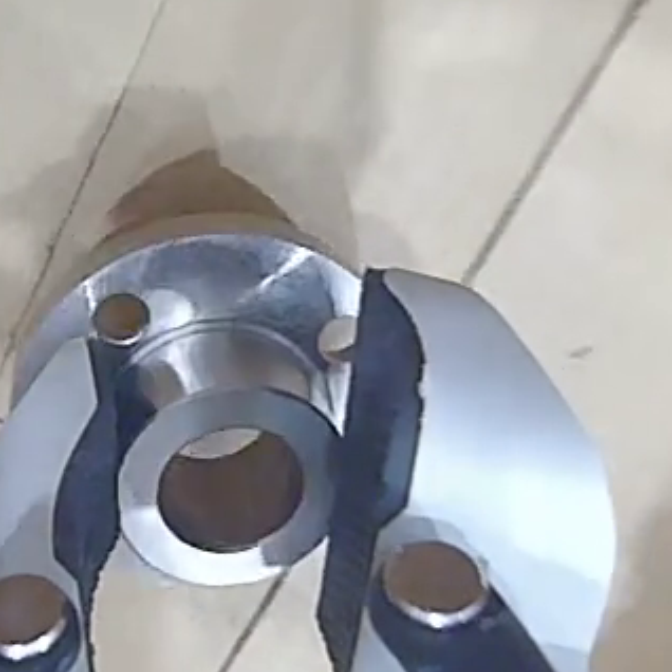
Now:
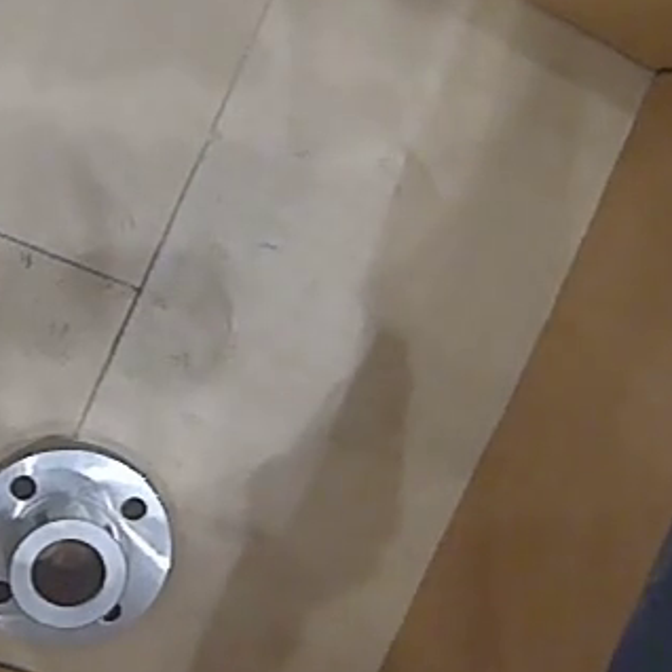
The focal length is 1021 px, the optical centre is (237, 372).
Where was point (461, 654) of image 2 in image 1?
out of view
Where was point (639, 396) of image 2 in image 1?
out of view
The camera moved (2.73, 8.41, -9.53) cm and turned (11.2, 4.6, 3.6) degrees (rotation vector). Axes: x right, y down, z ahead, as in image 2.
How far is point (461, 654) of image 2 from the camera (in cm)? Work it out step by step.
In image 1: out of view, so can't triangulate
Estimated depth ~ 27.0 cm
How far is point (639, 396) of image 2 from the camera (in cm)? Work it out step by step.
In image 1: out of view, so can't triangulate
Estimated depth ~ 24.0 cm
